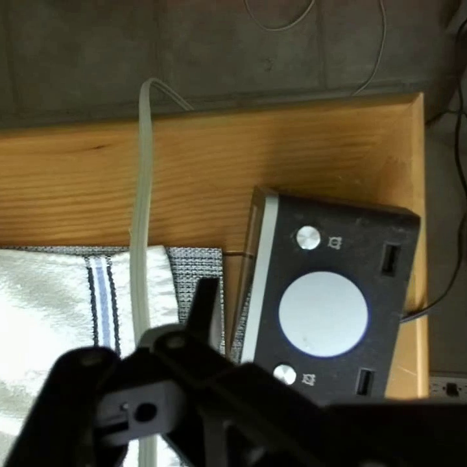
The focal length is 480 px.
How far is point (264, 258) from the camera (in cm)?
21.4
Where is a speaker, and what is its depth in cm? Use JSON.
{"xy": [331, 247], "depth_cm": 21.1}
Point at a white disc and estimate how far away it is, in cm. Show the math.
Position in the image: (322, 310)
Edge pixels: (279, 314), (368, 314)
Apparent size = 368 - 279 = 89 px
True size ≈ 4.0 cm
Distance = focal length · true size / apparent size = 480 · 4.0 / 89 = 21.6 cm
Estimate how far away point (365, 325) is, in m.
0.214
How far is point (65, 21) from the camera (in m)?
0.948
